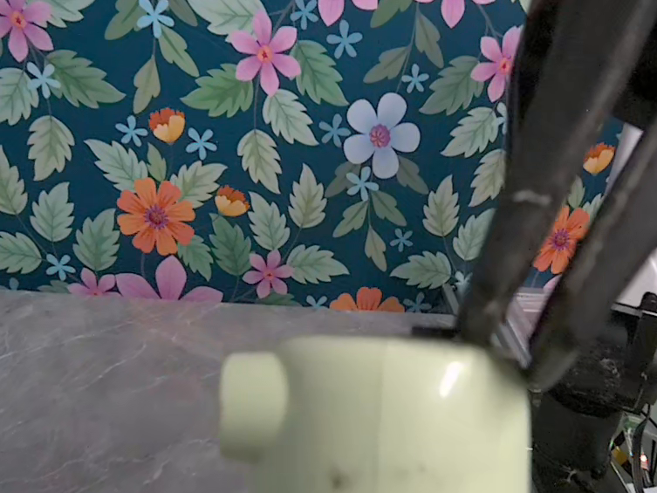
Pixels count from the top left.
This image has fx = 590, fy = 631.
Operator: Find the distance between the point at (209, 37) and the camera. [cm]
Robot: 64 centimeters
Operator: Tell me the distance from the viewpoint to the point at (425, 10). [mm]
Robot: 631 millimeters
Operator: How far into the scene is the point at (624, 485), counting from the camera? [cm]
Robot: 40 centimeters
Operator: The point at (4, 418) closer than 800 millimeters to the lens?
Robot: yes
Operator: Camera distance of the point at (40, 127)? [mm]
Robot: 670 millimeters
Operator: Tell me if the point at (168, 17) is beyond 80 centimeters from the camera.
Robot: no
